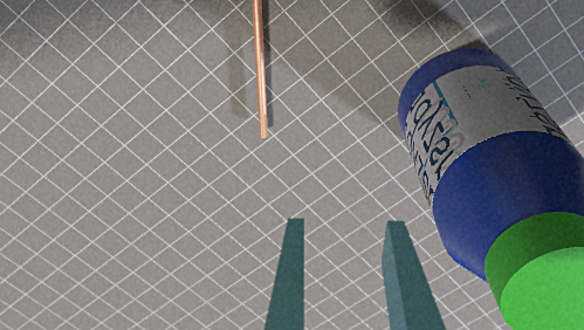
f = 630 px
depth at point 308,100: 229 millimetres
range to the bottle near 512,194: 159 millimetres
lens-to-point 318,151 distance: 241 millimetres
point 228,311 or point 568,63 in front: point 568,63
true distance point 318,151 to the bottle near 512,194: 95 millimetres
